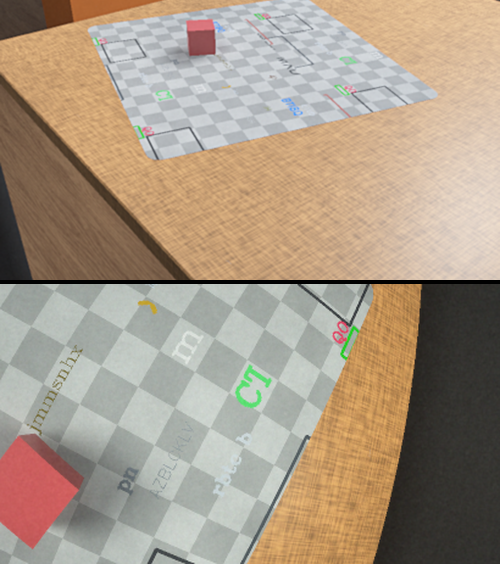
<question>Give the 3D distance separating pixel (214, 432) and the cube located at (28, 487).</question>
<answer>128 mm</answer>
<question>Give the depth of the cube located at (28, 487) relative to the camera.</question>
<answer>156 mm, roughly.</answer>
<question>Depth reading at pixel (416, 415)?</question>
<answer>I'd estimate 569 mm.</answer>
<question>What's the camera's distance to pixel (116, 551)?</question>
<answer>Depth: 215 mm.</answer>
